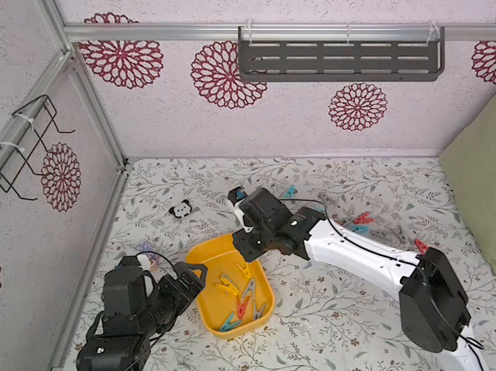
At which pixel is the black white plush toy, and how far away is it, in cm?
(179, 210), 109.0 cm
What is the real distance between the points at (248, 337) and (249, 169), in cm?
52.3
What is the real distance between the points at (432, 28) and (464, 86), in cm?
24.4
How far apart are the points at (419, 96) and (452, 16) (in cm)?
23.3
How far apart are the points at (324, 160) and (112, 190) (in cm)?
66.6
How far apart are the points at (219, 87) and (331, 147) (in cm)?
39.7
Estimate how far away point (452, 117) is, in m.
1.17
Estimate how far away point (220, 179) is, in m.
1.20
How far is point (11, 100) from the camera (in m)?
0.80
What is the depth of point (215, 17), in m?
0.94
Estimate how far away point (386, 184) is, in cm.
118.0
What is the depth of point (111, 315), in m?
0.58
